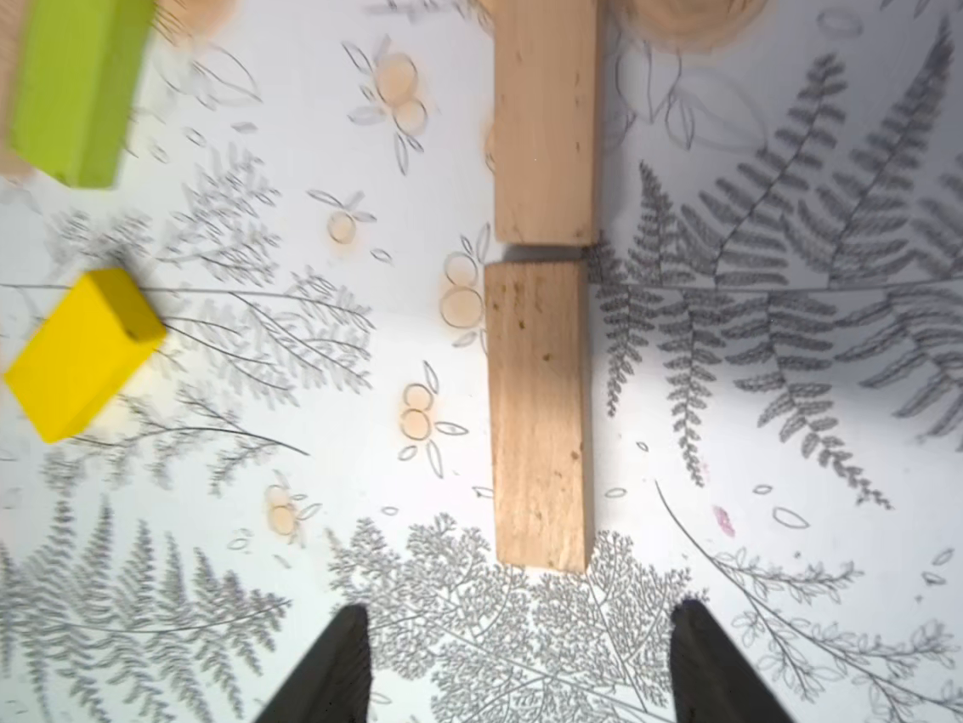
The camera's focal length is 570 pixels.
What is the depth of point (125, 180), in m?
0.190
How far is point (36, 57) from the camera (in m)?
0.175
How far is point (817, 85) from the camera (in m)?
0.131
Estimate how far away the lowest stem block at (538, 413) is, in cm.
14.0
